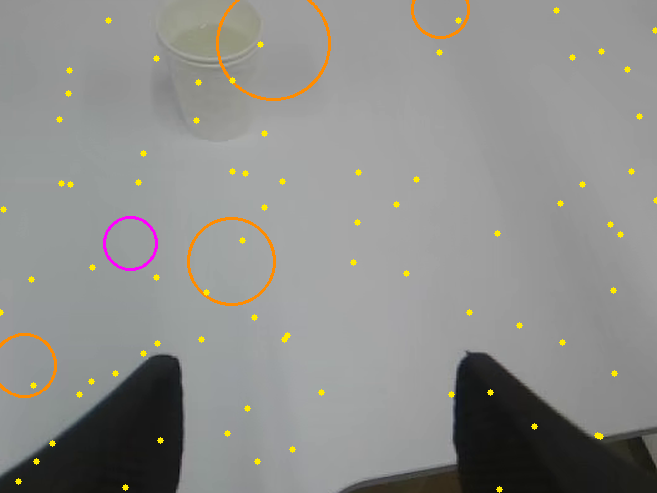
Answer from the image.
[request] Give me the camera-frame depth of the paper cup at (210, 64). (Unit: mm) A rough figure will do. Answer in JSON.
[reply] {"result_mm": 389}
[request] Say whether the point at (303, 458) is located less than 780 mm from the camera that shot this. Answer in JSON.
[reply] {"result": true}
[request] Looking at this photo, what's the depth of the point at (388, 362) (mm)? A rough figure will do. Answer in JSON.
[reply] {"result_mm": 369}
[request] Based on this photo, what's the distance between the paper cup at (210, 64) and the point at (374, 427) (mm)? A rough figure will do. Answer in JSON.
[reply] {"result_mm": 244}
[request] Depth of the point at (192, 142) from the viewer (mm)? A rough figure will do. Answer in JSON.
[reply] {"result_mm": 454}
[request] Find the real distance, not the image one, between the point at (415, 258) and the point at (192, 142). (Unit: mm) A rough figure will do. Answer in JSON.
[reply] {"result_mm": 186}
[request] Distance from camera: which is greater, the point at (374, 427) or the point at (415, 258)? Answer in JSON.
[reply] {"result": "point at (415, 258)"}
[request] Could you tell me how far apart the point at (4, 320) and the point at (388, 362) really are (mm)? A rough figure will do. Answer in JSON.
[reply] {"result_mm": 232}
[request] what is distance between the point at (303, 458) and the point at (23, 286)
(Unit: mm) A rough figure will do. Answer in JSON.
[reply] {"result_mm": 203}
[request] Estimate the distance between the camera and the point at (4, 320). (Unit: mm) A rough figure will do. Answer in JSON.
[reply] {"result_mm": 366}
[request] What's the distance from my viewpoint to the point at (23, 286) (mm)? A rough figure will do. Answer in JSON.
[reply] {"result_mm": 379}
